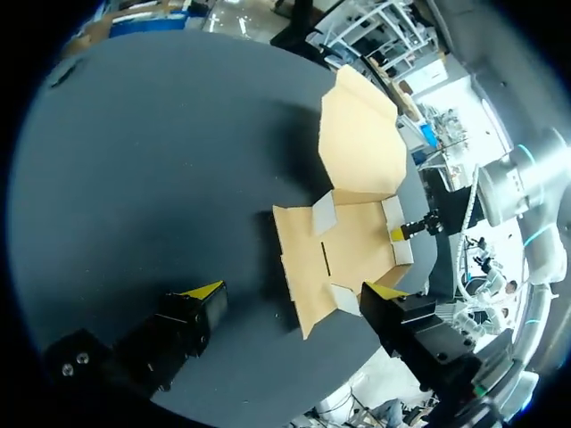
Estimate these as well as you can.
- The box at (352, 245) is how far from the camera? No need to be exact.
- Roughly 27cm
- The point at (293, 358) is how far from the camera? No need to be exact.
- Roughly 17cm
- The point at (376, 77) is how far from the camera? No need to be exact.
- Roughly 108cm
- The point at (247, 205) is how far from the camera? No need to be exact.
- Roughly 19cm
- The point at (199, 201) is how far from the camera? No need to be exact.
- Roughly 16cm
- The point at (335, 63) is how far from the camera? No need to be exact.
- Roughly 219cm
